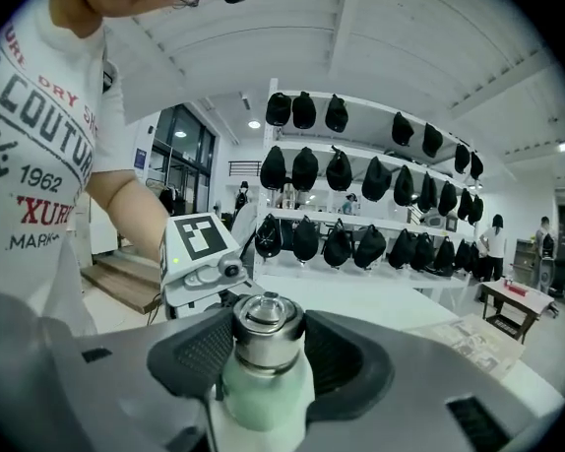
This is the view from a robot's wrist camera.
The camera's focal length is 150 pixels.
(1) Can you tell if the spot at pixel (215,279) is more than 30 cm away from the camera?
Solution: no
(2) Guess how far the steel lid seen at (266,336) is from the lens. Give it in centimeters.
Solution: Roughly 8.6 cm from the viewpoint.
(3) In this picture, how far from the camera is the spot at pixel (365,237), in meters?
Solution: Roughly 0.811 m.
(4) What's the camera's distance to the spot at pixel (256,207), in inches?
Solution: Close to 54.5 in.
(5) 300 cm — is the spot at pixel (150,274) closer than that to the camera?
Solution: yes
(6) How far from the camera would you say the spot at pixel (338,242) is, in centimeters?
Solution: It's 80.7 cm away.
